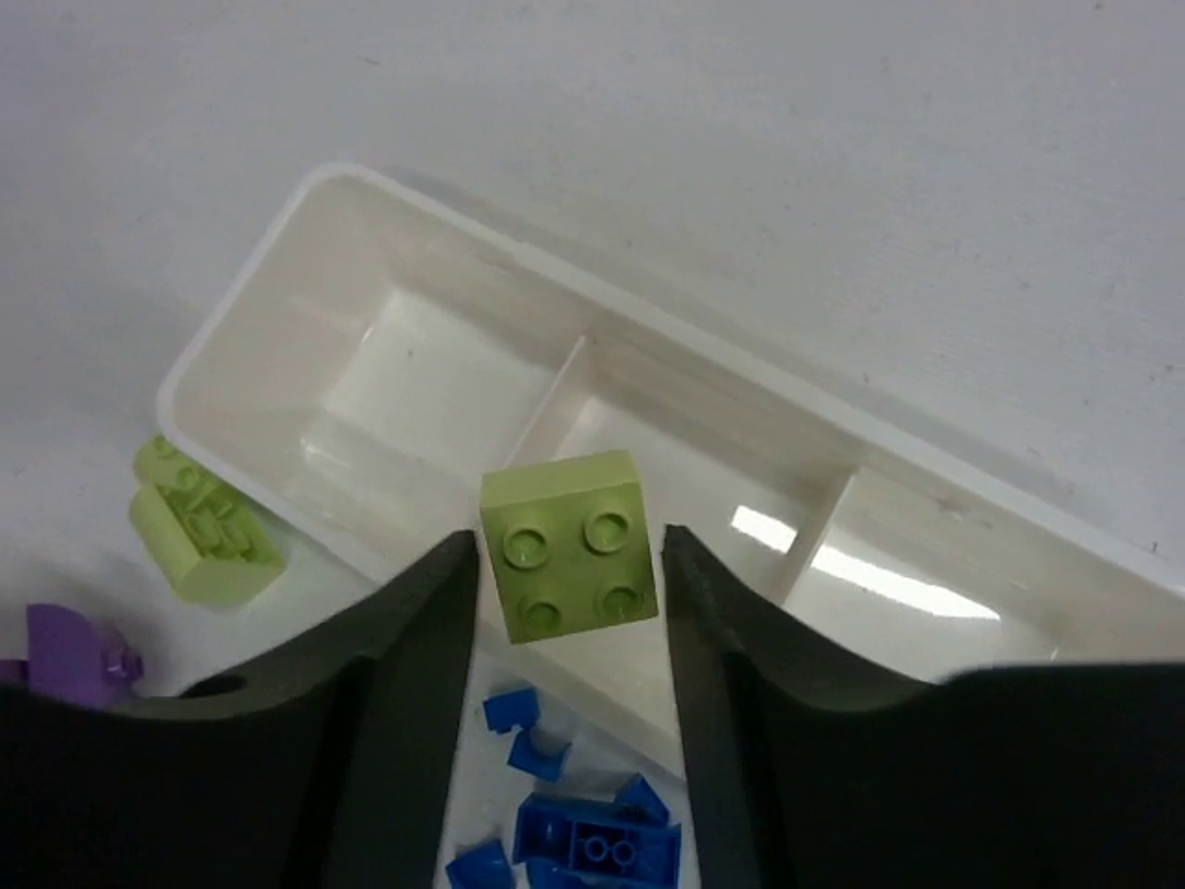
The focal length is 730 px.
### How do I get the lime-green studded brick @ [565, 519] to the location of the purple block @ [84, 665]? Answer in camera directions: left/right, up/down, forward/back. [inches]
Left by 6.1 inches / down by 2.2 inches / forward by 3.5 inches

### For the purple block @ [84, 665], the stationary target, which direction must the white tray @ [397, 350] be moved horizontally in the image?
Left

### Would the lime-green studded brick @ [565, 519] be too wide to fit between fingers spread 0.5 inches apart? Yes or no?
Yes

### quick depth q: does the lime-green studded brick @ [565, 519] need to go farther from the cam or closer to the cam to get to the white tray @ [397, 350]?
Farther

